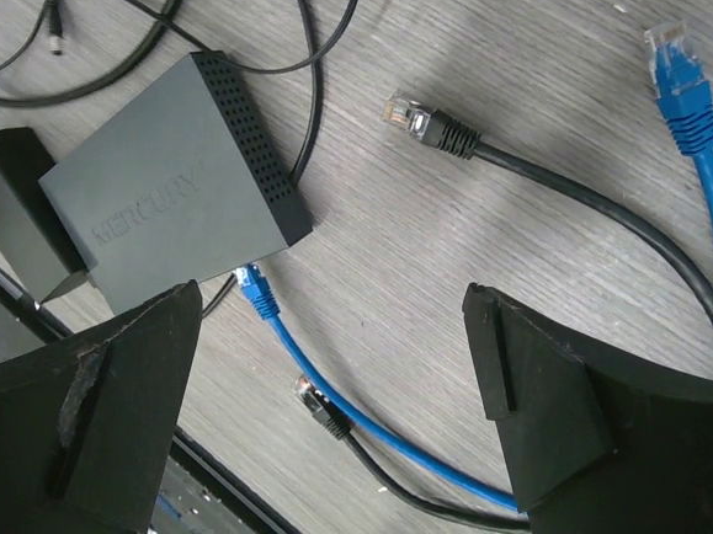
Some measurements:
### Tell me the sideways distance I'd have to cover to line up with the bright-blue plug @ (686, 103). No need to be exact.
11 cm to the right.

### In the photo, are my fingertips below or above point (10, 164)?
Below.

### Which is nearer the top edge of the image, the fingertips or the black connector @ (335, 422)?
The fingertips.

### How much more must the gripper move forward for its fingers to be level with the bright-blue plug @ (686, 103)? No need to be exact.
About 5 cm.

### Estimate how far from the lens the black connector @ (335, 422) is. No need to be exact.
About 28 cm.

